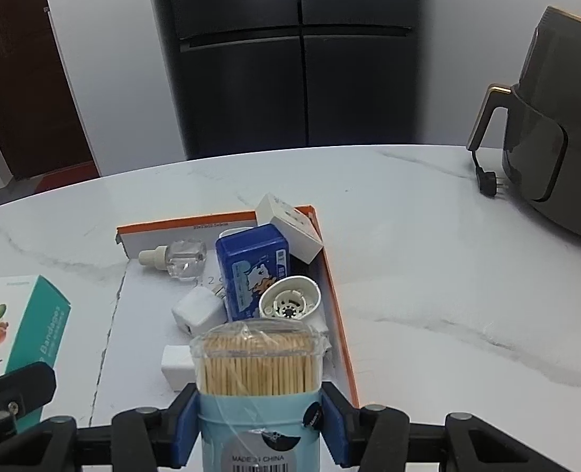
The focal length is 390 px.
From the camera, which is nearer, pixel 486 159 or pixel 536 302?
pixel 536 302

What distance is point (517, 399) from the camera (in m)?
0.295

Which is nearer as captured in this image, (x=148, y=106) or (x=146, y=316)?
(x=146, y=316)

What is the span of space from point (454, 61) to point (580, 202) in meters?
0.880

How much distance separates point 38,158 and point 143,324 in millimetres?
2415

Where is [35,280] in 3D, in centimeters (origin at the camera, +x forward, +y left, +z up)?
(14.7, 11.1, -1.6)

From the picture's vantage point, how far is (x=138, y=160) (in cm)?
138.8

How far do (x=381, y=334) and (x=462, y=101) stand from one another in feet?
3.447

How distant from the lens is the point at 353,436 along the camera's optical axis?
9.1 centimetres

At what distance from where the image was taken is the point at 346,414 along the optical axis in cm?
10.1

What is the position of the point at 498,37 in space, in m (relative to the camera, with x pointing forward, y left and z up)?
(0.853, -0.556, 0.547)

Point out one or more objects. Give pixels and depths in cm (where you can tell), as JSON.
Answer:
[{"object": "orange-edged shallow tray", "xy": [332, 308], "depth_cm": 33.7}, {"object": "light blue toothpick jar", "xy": [260, 403], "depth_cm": 10.9}, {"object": "white marble table", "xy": [440, 244], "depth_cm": 46.0}, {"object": "black fridge", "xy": [287, 33], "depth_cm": 121.2}, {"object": "blue box", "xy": [252, 271], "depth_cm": 33.5}, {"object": "clear bottle", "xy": [181, 257]}]

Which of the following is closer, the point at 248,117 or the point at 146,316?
the point at 146,316

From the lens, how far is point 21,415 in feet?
0.359

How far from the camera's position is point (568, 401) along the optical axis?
0.285 meters

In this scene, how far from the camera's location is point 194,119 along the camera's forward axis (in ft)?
4.443

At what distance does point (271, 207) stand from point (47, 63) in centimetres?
220.7

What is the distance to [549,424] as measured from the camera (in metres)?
0.271
